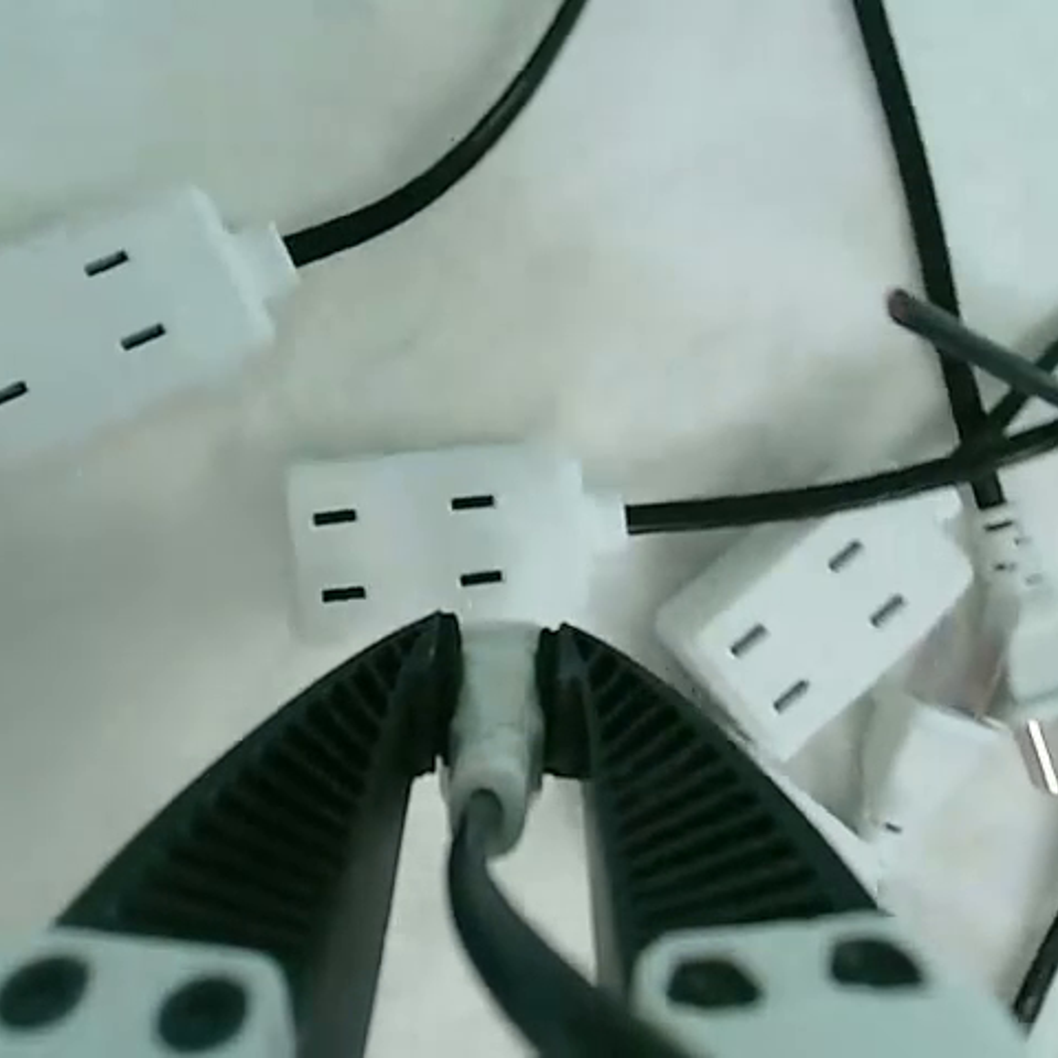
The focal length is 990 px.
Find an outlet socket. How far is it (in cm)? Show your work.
Position in the image: (426, 541)
Opposite edges: (291, 547), (625, 530)
Apparent size = √((625 − 291)² + (547 − 530)²) = 334 px
Actual size ≈ 5.4 cm
Distance = focal length × actual size ÷ apparent size = 990 × 5.4 ÷ 334 = 16.0 cm
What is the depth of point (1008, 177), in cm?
18.9
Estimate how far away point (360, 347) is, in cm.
17.3
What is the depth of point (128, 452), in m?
0.168
